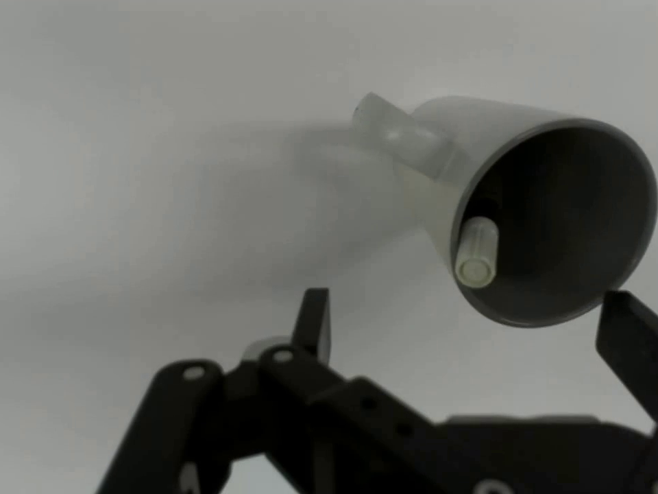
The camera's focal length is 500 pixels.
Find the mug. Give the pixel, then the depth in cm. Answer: column 569, row 226, 22.9cm
